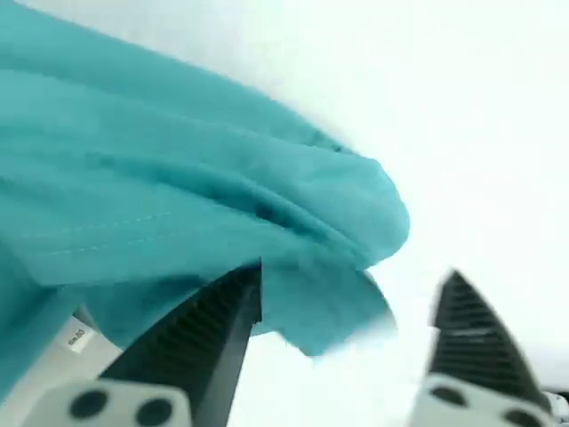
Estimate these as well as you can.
Question: What's the depth to point <32, 396>?
Answer: 17.6 cm

Question: Taking depth into account, what's the distance between point <412, 326> and point <339, 102>?
Answer: 11.5 cm

Question: What distance separates point <520, 294> from the camera?
Answer: 20.6 cm

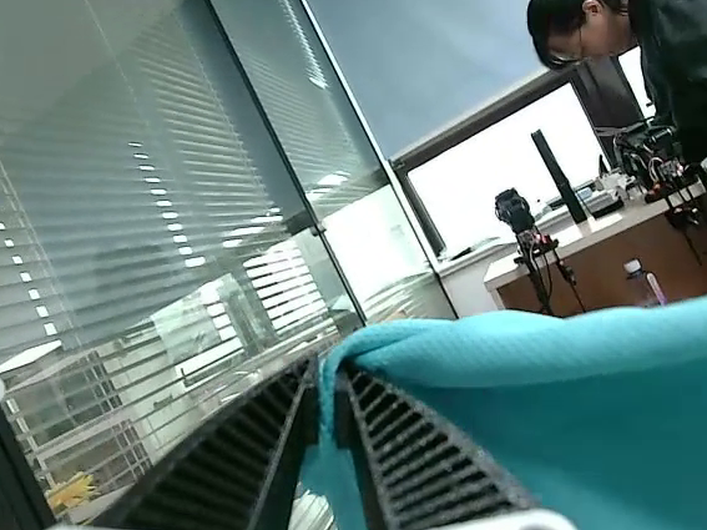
Question: What's the depth to point <31, 313>?
Answer: 78.3 cm

Question: Taking depth into account, what's the distance between point <54, 477> and point <262, 193>?
Answer: 89.6 cm

Question: What distance separates point <262, 193> from the camera?
Answer: 147.8 cm

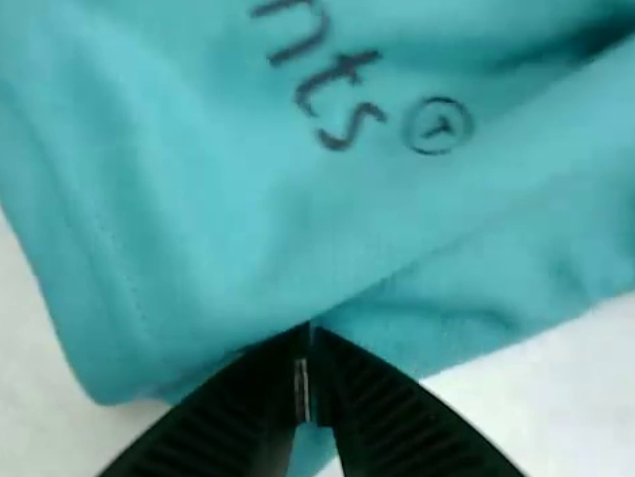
Question: What's the depth to point <458, 354>?
Answer: 13.1 cm

Question: Taking depth into account, what's the distance between point <93, 108> and point <99, 465>?
Answer: 9.0 cm

Question: What distance separates point <345, 27> from the camera?
Answer: 11.2 cm

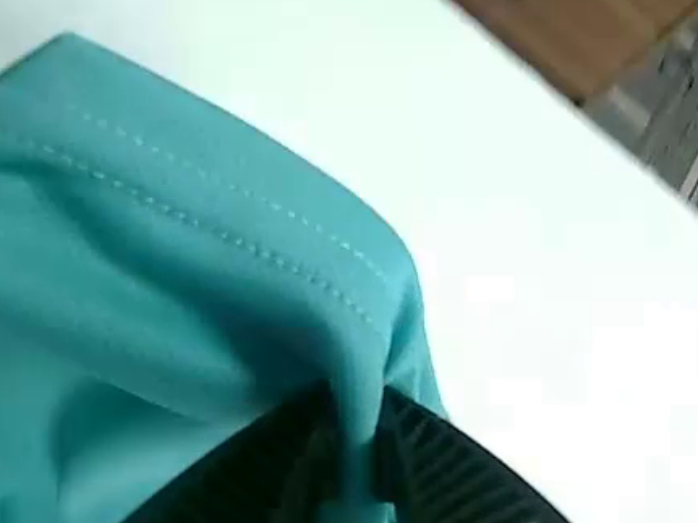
Question: What's the depth to point <376, 73>?
Answer: 32.9 cm

Question: Taking depth into account, what's the distance between point <588, 70> and point <488, 415>?
Answer: 106.0 cm

Question: What distance separates point <572, 483> from the camera?
Answer: 29.8 cm

